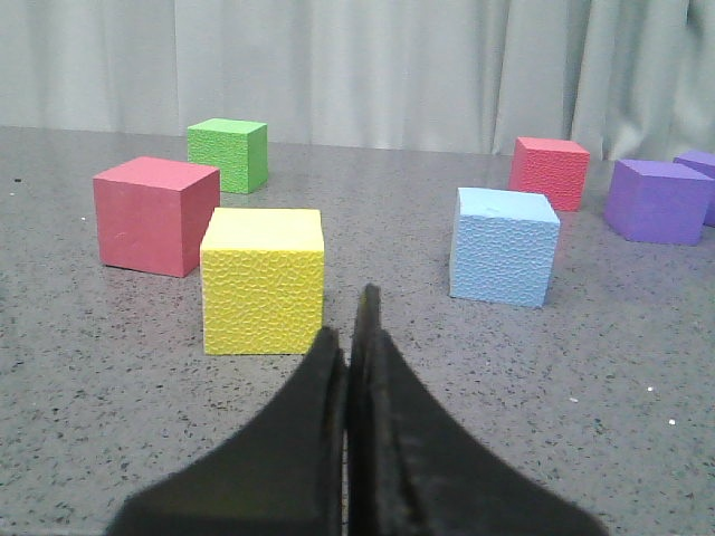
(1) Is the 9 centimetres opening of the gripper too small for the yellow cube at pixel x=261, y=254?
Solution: No
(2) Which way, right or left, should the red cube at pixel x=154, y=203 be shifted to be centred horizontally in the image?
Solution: Right
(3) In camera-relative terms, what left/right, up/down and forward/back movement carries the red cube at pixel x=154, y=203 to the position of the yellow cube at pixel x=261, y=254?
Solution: Right: 8.1 centimetres, down: 3.0 centimetres, back: 8.1 centimetres
